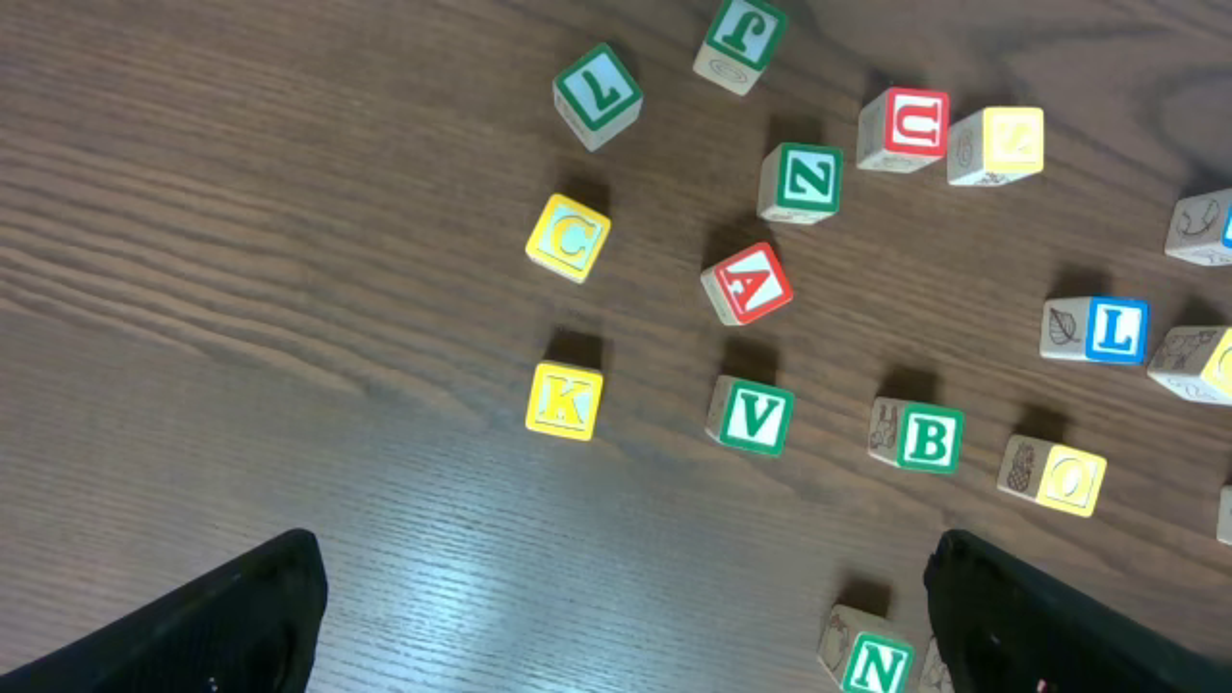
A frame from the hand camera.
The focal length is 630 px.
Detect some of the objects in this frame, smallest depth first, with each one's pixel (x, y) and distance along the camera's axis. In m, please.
1. green letter block: [597, 97]; 0.275 m
2. yellow letter block: [568, 235]; 0.276 m
3. yellow letter block: [564, 401]; 0.278 m
4. green letter block: [742, 39]; 0.280 m
5. green letter block: [799, 183]; 0.283 m
6. green letter block: [749, 416]; 0.283 m
7. yellow letter block: [1013, 141]; 0.290 m
8. green letter block: [930, 436]; 0.290 m
9. yellow letter block: [1071, 482]; 0.295 m

